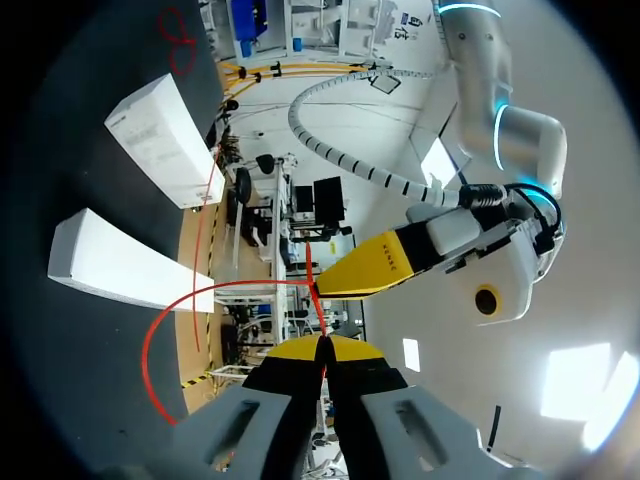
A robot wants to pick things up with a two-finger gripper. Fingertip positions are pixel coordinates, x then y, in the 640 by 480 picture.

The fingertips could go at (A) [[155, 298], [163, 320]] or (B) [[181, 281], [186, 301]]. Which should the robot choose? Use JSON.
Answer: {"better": "B", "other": "slips"}

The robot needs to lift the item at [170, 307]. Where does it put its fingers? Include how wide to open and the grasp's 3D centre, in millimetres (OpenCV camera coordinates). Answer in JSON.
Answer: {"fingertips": [[182, 281], [186, 301]], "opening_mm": 28, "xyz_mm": [-190, 63, 233]}

